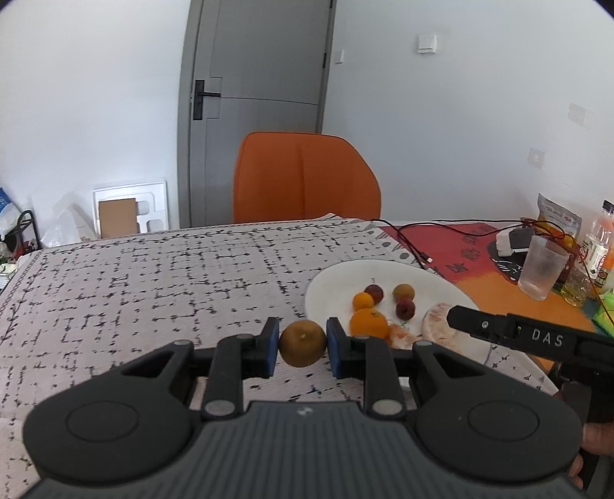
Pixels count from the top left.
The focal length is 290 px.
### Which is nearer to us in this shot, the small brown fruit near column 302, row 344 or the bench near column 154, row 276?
small brown fruit

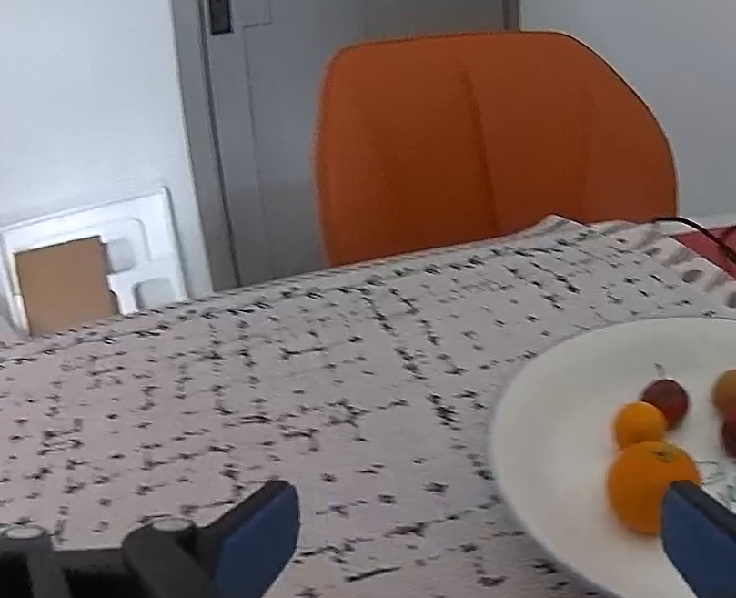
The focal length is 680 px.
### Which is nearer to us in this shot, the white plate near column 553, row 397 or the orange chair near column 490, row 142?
white plate

